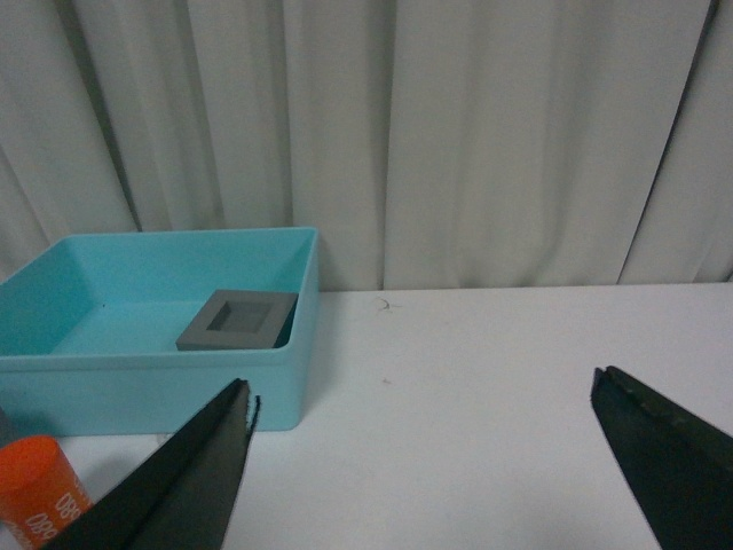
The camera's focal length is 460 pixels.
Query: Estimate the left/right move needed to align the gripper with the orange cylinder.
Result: 22.1 cm to the left.
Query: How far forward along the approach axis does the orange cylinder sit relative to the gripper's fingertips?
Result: 11.0 cm.
